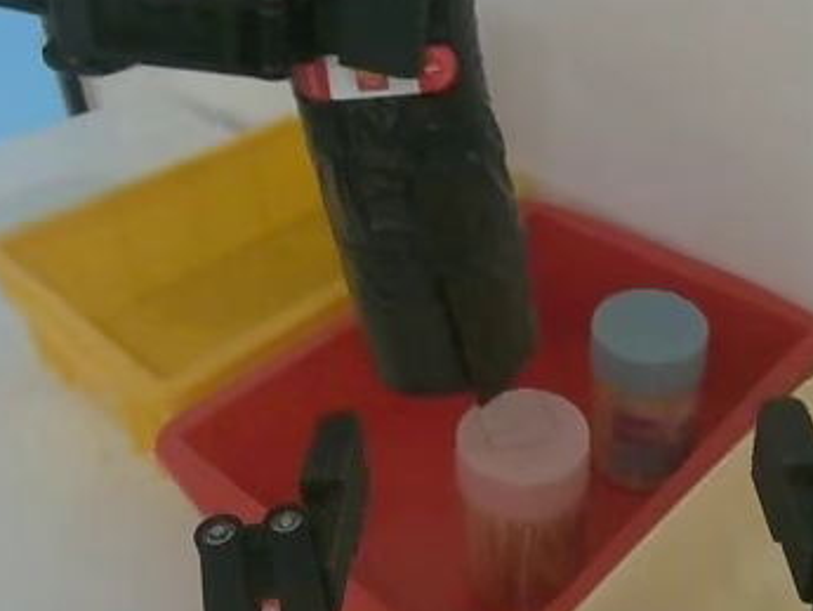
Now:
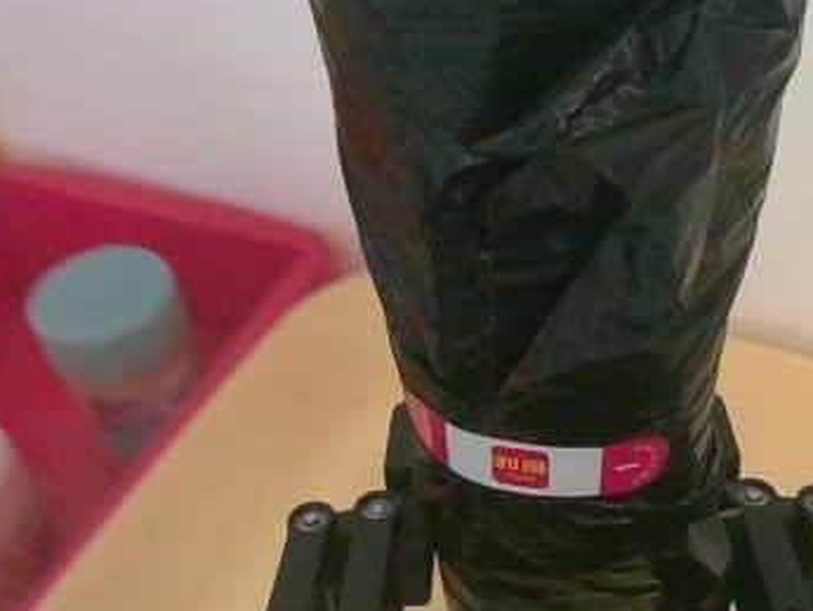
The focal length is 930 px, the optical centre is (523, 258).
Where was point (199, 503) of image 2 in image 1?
[715, 520]
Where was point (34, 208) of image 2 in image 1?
[566, 246]
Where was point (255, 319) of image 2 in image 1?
[771, 378]
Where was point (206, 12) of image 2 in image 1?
[780, 115]
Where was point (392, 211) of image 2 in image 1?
on the gripper
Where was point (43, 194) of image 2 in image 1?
[580, 236]
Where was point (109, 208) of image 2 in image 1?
[635, 259]
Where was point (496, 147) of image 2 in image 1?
moved
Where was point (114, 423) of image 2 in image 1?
[628, 436]
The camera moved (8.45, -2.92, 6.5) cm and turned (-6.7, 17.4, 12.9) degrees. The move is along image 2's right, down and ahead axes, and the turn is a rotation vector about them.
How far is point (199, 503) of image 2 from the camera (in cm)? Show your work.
Match in image 1: (715, 520)
Lens distortion: small
Without the rotation = (715, 520) rotated by (6.7, -17.4, -12.9) degrees = (470, 386)
Disparity in x = 470 − 199 = 271 px
Pixels from centre = 470 − 523 = -53 px
Depth = (focal length × move right − pixels from centre × move ahead) ÷ disparity = (930 × 8.45 − (-53) × 6.5) ÷ 271 = (7858.5 − (-344.5)) ÷ 271 = 8203 ÷ 271 = 30.3 cm
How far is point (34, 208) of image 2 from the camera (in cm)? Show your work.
Match in image 1: (566, 246)
Lens distortion: small
Without the rotation = (566, 246) rotated by (6.7, -17.4, -12.9) degrees = (263, 158)
Disparity in x = 263 − 34 = 229 px
Pixels from centre = 263 − 523 = -260 px
Depth = (focal length × move right − pixels from centre × move ahead) ÷ disparity = (930 × 8.45 − (-260) × 6.5) ÷ 229 = (7858.5 − (-1690)) ÷ 229 = 9548.5 ÷ 229 = 41.7 cm
